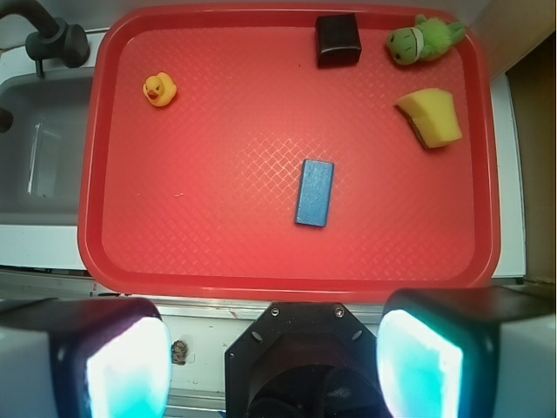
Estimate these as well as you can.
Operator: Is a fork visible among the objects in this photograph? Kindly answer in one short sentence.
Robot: No, there is no fork visible in the photograph.
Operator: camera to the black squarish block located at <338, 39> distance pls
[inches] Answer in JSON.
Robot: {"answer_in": 10.8}
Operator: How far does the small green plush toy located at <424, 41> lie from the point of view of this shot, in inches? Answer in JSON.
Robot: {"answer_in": 10.4}
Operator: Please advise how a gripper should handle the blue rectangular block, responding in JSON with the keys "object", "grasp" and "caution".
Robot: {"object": "blue rectangular block", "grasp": "Close the fingers on the two long, parallel sides near the middle of the block.", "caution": "Align the gripper with the block before closing so that it does not rotate or slip."}
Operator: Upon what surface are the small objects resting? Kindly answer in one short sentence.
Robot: The objects are resting on a red tray with a textured surface.
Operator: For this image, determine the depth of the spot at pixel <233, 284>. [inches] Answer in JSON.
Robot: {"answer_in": 10.7}
